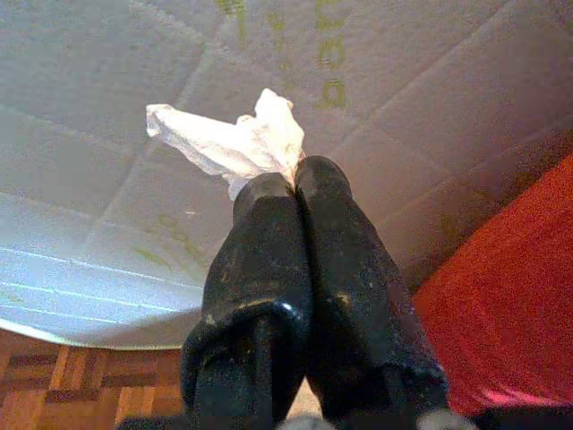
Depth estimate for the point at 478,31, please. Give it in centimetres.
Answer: Around 16.7 centimetres.
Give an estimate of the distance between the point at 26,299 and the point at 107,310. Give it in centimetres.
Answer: Close to 9.9 centimetres.
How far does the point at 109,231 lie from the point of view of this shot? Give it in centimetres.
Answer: Close to 31.0 centimetres.
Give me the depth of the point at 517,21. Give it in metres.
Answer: Its depth is about 0.165 metres.
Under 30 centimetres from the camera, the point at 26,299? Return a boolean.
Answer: false
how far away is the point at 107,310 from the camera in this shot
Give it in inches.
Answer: The point at 107,310 sits about 20.3 inches away.
